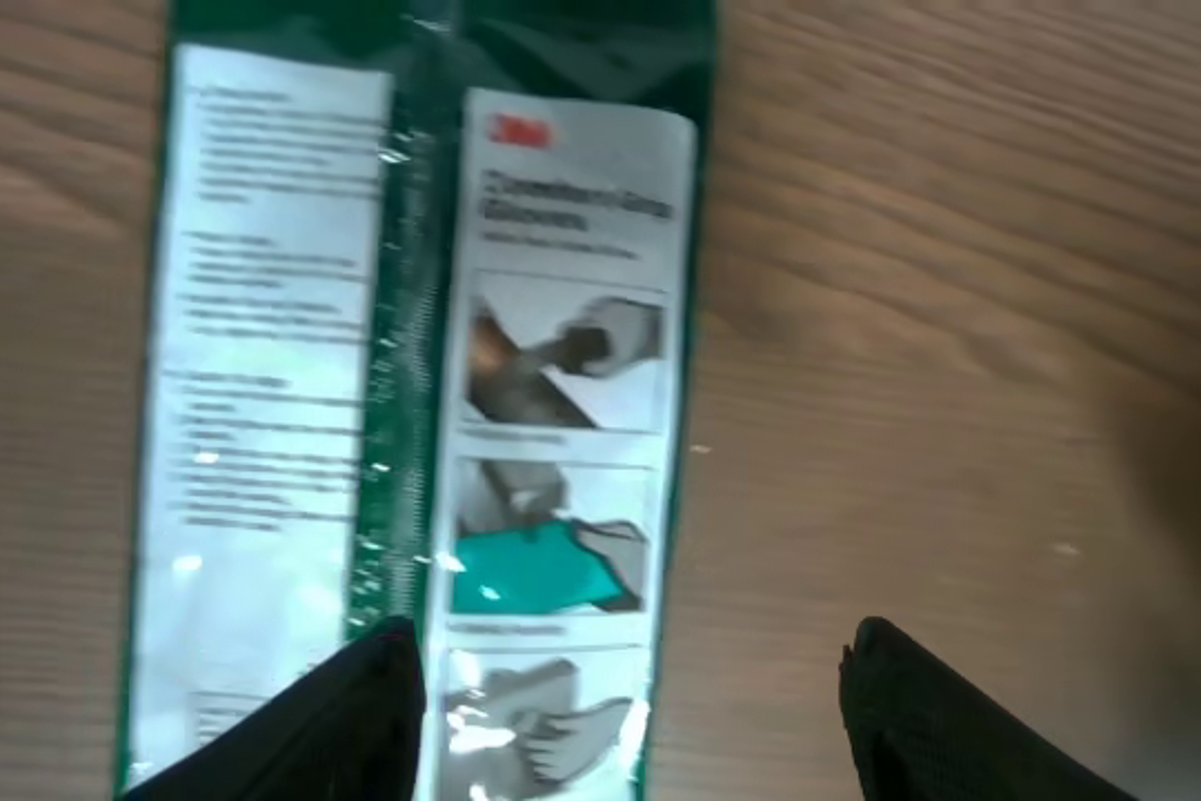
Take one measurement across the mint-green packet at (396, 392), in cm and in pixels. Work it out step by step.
Real size: about 13.2 cm
Edge pixels: (148, 375), (680, 412)
Apparent size = sqrt((680 - 148)^2 + (412 - 375)^2) = 533 px
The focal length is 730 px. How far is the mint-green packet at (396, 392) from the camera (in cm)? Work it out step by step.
Depth = focal length * real size / apparent size = 730 * 13.2 / 533 = 18.1 cm
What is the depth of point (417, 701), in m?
0.094
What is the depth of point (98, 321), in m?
0.178
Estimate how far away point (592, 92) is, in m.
0.192
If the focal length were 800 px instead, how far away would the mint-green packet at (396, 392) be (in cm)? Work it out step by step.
Depth = focal length * real size / apparent size = 800 * 13.2 / 533 = 19.8 cm
